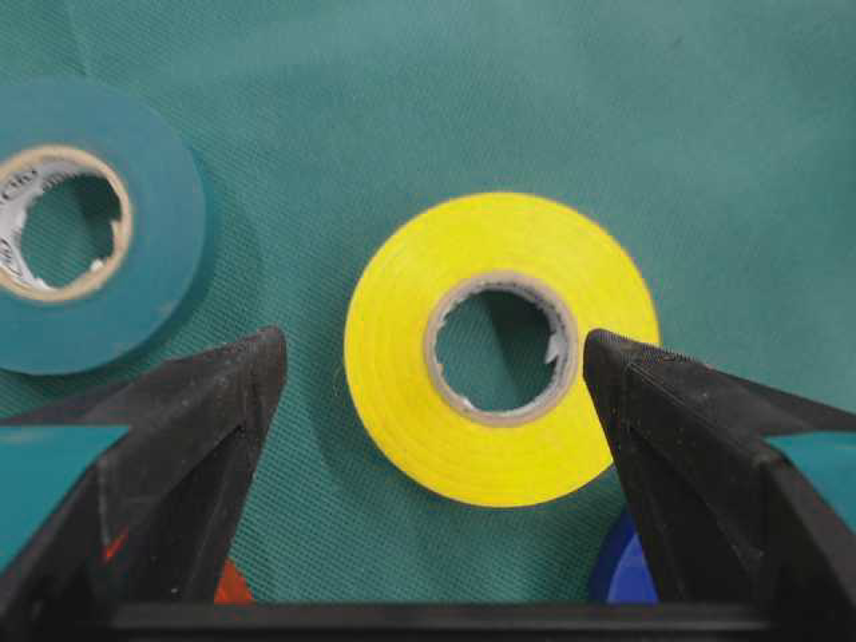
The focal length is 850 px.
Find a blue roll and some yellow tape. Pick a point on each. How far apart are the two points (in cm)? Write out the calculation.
Blue roll: at (63, 127), depth ≈ 20.2 cm
Yellow tape: at (522, 244), depth ≈ 19.5 cm
Difference in the image plane ≈ 11.2 cm
Depth difference = 20.2 − 19.5 = 0.7 cm
Total distance = √(difference in the image plane² + depth difference²) = √(11.2² + 0.7²) = 11.2 cm
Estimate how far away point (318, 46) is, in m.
0.222
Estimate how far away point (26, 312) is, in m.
0.194
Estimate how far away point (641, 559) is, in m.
0.193
